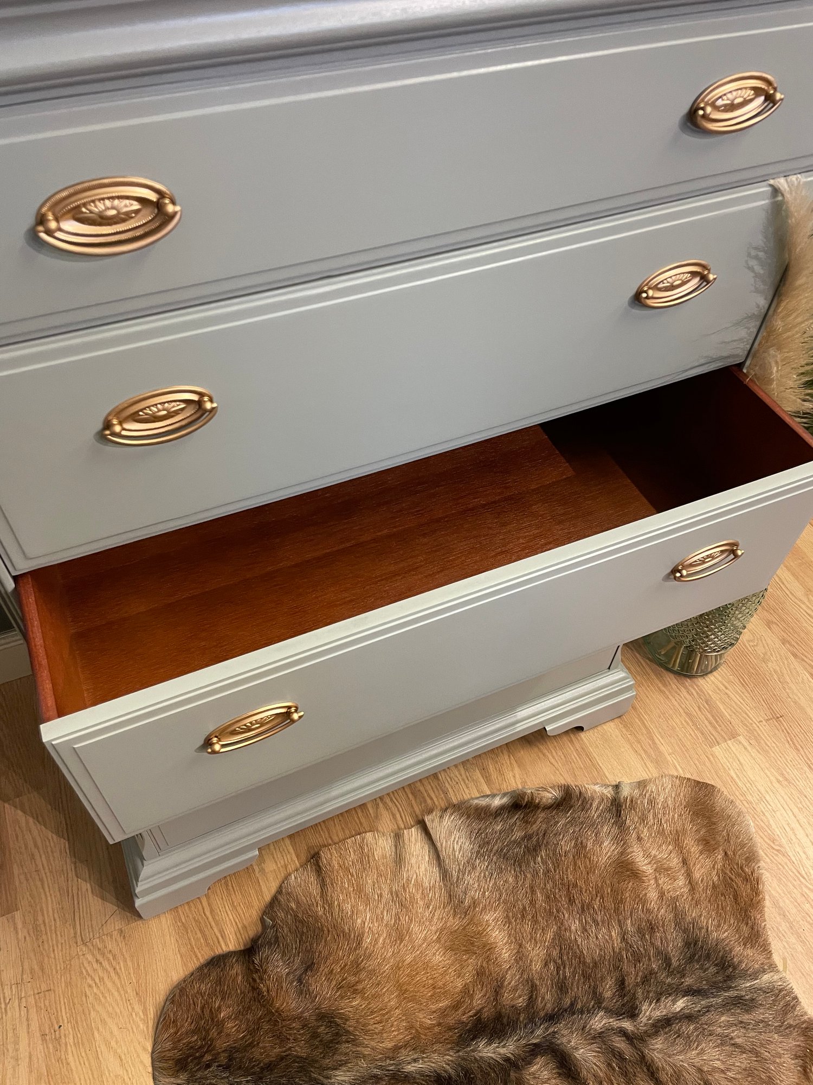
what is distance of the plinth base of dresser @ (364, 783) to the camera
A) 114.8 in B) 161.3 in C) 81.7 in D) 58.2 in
D) 58.2 in

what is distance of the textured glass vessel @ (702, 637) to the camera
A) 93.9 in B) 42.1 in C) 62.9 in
C) 62.9 in

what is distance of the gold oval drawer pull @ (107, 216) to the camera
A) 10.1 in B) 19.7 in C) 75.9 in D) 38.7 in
D) 38.7 in

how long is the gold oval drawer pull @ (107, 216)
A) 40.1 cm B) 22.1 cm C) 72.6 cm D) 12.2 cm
D) 12.2 cm

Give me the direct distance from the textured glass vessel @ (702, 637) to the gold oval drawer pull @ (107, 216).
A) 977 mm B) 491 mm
A) 977 mm

